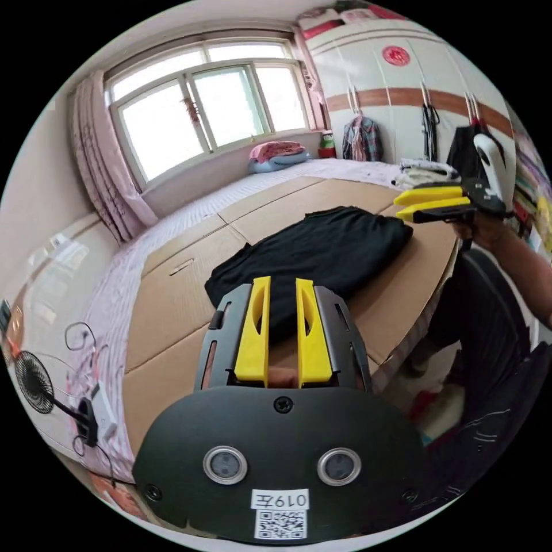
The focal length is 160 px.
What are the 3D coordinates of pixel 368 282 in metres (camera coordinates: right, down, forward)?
(0.347, 0.000, 0.571)

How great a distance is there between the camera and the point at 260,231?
1100 mm

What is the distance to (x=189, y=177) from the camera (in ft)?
10.23

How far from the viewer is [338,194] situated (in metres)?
1.27

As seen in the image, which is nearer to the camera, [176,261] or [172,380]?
[172,380]

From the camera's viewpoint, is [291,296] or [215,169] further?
[215,169]

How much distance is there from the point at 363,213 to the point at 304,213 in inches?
17.80

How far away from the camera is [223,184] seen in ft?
11.79

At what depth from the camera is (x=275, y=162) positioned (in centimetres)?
300.2

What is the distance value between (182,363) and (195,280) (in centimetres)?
50.8

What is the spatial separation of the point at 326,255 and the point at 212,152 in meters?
4.71

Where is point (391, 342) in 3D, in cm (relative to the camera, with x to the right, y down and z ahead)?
(34.4, 18.2, 40.1)

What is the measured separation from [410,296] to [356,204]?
0.87 m

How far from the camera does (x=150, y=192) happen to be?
277.5cm

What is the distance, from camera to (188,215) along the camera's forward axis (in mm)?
2298

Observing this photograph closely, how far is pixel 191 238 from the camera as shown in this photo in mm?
1413

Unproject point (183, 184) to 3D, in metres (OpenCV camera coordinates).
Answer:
(-2.325, -2.390, 3.117)

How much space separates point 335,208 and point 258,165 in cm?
324.9

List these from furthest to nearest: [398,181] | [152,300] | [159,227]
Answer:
[159,227] > [398,181] > [152,300]

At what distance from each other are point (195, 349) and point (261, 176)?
11.480 ft

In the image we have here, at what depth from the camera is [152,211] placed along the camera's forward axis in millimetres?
2993

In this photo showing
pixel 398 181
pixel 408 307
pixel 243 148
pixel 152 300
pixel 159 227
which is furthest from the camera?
pixel 243 148
